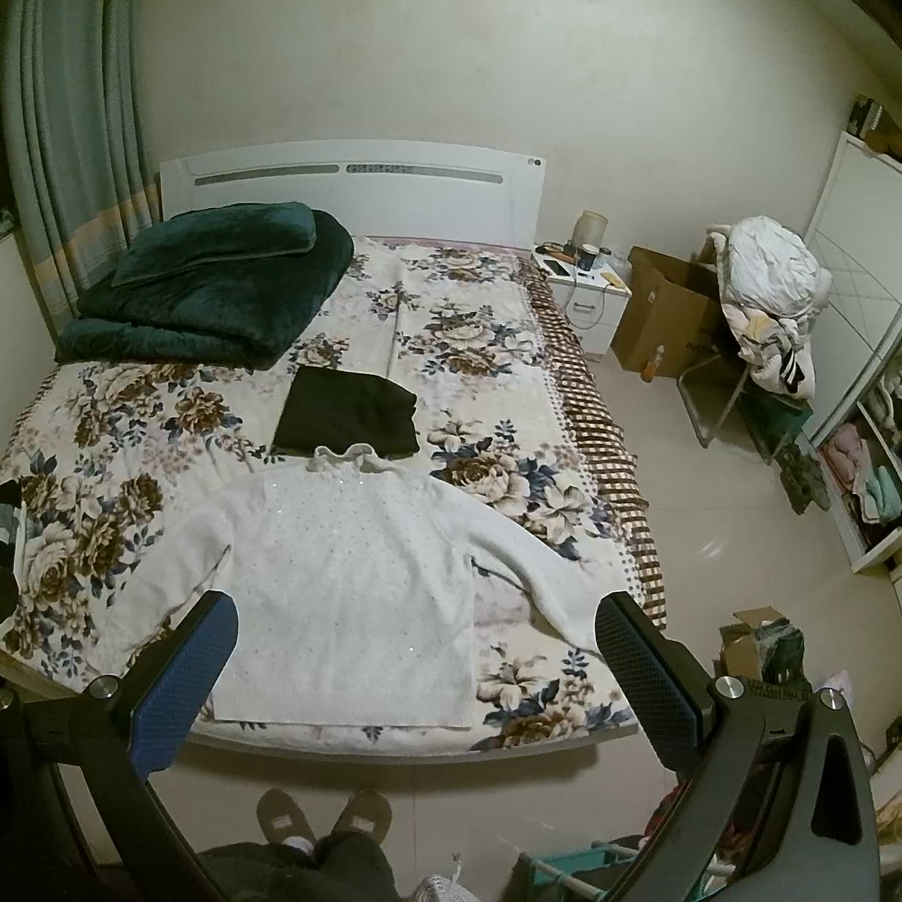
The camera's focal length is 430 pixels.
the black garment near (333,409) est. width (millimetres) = 289
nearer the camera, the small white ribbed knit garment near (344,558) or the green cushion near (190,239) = small white ribbed knit garment
